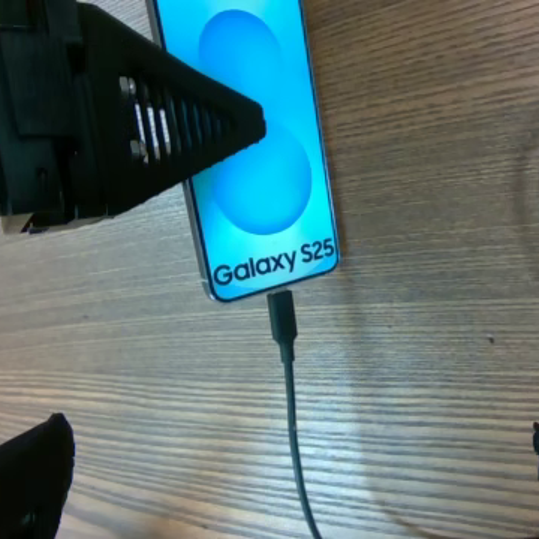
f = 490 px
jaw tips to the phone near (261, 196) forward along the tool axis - 13.6 cm
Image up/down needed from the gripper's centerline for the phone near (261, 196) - Up
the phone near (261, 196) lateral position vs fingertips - Left by 2.2 cm
